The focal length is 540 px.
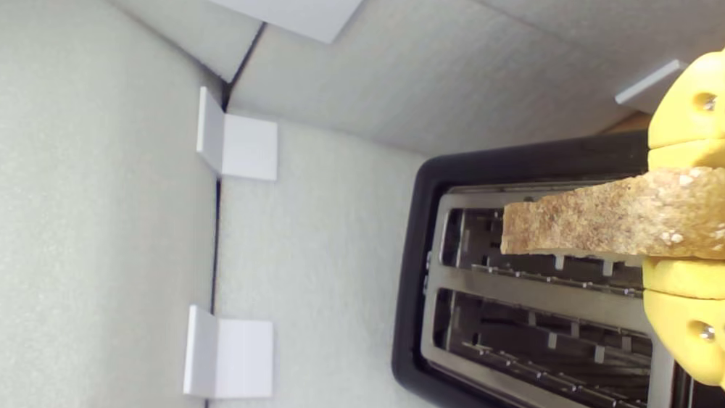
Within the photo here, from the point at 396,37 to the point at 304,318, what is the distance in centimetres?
30.6

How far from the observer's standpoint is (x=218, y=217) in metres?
0.591

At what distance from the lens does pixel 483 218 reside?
51.4 centimetres

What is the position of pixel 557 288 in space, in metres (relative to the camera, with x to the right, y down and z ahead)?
(0.145, 0.062, 0.403)

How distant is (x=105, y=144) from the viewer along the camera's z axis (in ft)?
1.425

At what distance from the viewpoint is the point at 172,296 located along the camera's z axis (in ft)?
1.542

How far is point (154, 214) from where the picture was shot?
0.470 metres

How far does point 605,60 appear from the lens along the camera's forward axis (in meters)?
0.577

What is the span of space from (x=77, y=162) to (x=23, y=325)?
0.419ft

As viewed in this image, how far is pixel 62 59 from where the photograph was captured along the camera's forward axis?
415 millimetres

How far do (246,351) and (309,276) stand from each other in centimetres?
11.2

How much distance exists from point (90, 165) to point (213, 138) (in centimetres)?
18.9

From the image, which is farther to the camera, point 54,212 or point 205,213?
point 205,213

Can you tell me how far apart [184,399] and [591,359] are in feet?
1.164

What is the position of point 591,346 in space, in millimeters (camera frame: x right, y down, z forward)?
(202, 125, 477)

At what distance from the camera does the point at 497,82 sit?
2.002 ft

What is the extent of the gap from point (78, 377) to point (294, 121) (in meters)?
0.404

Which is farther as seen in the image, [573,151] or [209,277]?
[209,277]

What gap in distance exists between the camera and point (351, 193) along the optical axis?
26.69 inches

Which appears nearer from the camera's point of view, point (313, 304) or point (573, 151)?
point (573, 151)

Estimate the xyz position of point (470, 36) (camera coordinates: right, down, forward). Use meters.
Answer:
(0.106, -0.164, 0.541)
